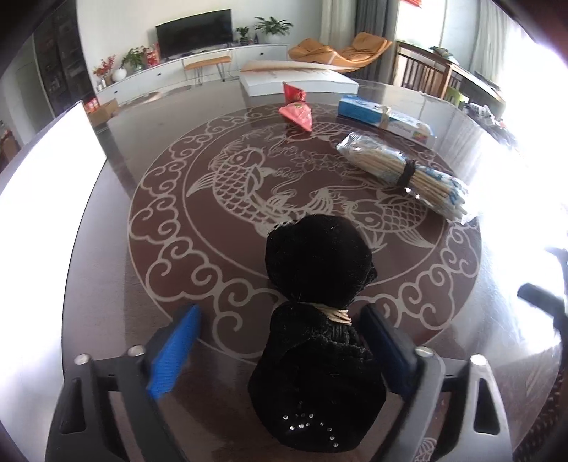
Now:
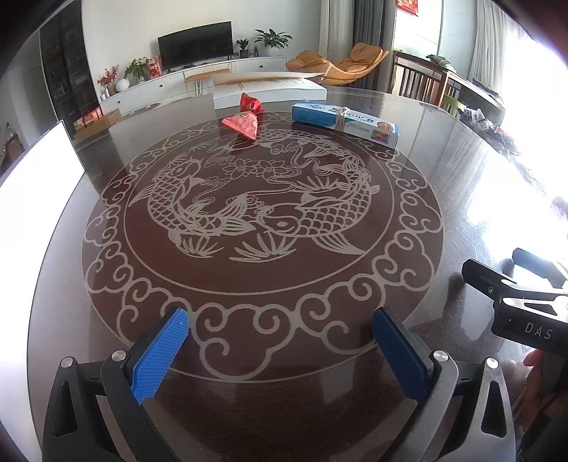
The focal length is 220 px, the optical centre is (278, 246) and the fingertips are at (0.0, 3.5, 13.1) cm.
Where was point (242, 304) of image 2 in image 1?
[358, 296]
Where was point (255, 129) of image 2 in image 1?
[310, 120]
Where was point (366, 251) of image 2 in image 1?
[435, 245]
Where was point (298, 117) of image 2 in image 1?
[343, 111]
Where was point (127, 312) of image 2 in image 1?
[226, 320]
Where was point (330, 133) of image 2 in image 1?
[374, 130]
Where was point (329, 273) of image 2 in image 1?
[415, 264]
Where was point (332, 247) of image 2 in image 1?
[412, 241]
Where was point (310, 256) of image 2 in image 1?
[398, 250]
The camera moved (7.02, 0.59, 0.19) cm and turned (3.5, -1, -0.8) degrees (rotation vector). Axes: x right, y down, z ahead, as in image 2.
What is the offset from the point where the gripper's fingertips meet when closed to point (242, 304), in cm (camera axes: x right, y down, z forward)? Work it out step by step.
Match in image 1: (358, 296)
Lens distortion: small
Without the rotation = (358, 296) rotated by (-3.5, 1, 0.8) degrees = (363, 312)
Shift in x = 363 - 242 = 121 px
Pixels from centre = 363 - 278 = 85 px
Depth = (focal length × move right - pixels from centre × move ahead) / shift = (220 × 7.02 - 85 × 0.19) / 121 = (1544.4 - 16.15) / 121 = 1528.25 / 121 = 12.6 cm
Right of the camera = (x - centre x) × depth / focal length = (242 - 278) × 12.6 / 220 = -2.1 cm
Down from the camera = (y - centre y) × depth / focal length = (304 - 246) × 12.6 / 220 = 3.3 cm
From the fingertips = (right, down, depth) - fingertips = (-2.1, 3.3, 12.6) - (0.0, 3.5, 13.1) = (-2.1, -0.2, -0.5) cm
If I closed now, would that point be between the fingertips? maybe
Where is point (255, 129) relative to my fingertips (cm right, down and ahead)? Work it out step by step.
Match in image 1: (310, 120)
Lens distortion: too large to triangulate
Depth by eye ≈ 23.2 cm
Right of the camera ≈ -2.6 cm
Down from the camera ≈ -13.9 cm
From the fingertips = (right, down, depth) - fingertips = (-2.6, -13.9, 23.2) - (0.0, 3.5, 13.1) = (-2.6, -17.4, 10.1) cm
If I closed now, would that point be between the fingertips? no
